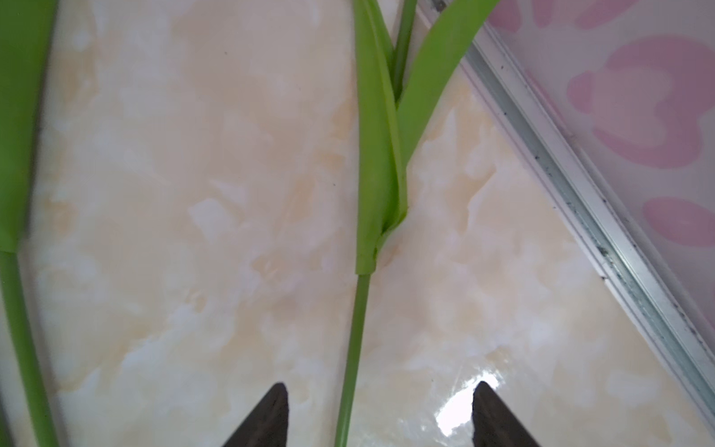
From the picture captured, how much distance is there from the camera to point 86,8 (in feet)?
0.390

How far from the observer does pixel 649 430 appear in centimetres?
12.3

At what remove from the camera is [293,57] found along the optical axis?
119mm

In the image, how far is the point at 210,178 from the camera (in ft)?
0.396

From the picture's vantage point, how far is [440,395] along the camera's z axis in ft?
0.401

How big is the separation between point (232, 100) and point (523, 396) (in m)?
0.164

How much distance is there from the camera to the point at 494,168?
0.120m

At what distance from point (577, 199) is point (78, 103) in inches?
9.46

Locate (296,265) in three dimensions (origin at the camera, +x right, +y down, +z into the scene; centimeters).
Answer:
(-2.4, 1.6, 12.1)

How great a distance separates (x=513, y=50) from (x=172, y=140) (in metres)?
0.172

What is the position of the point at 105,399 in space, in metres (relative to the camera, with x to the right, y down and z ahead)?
(-0.097, 0.064, 0.123)

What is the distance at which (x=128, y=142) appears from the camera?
0.395ft

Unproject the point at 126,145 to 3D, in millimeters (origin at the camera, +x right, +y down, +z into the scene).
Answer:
(-87, -28, 120)

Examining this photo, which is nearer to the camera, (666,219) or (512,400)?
(512,400)

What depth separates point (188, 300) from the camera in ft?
0.400

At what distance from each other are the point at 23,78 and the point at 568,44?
0.717 feet

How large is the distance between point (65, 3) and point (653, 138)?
24.6cm

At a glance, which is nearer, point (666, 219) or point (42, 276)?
point (42, 276)

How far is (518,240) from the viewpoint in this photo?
120 millimetres

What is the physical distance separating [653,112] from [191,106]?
0.632ft
